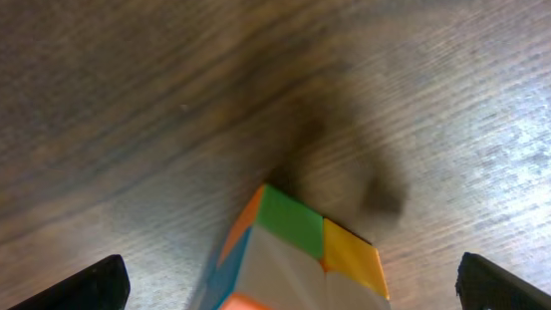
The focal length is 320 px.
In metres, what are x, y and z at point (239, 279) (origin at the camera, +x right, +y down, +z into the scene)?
(-0.008, 0.029, 0.076)

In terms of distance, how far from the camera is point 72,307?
7.2cm

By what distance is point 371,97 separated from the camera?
0.330ft

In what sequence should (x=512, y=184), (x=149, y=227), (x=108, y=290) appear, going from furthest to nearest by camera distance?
(x=149, y=227)
(x=512, y=184)
(x=108, y=290)

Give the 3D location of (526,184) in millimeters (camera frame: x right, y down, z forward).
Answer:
(86, 10, 106)

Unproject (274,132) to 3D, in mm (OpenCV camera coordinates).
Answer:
(0, -8, 109)

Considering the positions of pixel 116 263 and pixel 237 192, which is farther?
pixel 237 192

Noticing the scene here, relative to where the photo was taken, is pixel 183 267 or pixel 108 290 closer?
pixel 108 290

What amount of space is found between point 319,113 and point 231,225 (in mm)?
55

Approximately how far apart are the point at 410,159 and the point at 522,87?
0.128ft

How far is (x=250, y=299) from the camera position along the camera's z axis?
0.073 m

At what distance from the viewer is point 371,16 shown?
0.302 ft

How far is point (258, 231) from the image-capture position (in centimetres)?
9.3

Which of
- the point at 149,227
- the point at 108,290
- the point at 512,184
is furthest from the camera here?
the point at 149,227

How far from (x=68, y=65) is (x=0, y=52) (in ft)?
0.073

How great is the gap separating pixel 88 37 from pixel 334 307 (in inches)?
4.29

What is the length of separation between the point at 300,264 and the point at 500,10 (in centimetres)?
9.1

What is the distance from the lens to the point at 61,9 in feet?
0.328

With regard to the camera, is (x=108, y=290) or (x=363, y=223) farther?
(x=363, y=223)

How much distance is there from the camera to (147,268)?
5.43 inches

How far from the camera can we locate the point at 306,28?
0.095m

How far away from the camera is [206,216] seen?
4.91 inches

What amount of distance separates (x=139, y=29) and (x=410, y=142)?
0.093 meters
